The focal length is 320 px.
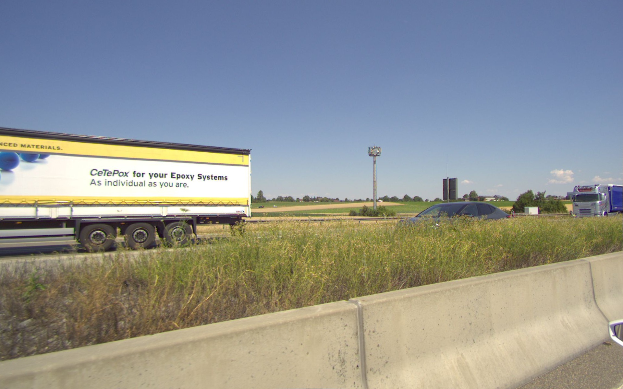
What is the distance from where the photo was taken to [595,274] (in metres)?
3.96

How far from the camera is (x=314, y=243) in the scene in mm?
3599

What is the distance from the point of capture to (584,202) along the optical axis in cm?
3471

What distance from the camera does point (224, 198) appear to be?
13.5 m

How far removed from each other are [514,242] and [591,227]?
2.91 metres

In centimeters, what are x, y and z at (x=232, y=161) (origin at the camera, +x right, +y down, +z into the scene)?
(-351, -147, 1378)

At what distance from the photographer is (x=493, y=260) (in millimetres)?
3705

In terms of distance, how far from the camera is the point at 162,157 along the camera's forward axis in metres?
12.4

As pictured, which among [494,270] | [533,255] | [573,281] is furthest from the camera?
[533,255]

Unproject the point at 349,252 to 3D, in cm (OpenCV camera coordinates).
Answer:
(39, 58, 348)

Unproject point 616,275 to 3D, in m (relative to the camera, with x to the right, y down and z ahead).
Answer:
(4.07, 1.01, 4.29)

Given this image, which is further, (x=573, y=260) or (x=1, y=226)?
(x=1, y=226)

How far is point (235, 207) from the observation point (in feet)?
45.1

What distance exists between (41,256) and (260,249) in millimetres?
9826

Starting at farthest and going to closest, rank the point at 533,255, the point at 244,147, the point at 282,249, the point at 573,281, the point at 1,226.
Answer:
the point at 244,147, the point at 1,226, the point at 533,255, the point at 573,281, the point at 282,249

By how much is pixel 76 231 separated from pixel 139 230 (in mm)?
3084

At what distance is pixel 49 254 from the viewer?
33.1ft

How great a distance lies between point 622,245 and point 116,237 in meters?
7.27

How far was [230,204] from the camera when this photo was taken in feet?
44.7

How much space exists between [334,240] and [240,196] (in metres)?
10.6

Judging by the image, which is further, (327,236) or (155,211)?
(155,211)

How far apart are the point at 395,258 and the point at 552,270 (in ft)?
5.62

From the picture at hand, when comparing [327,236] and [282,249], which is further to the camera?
[327,236]
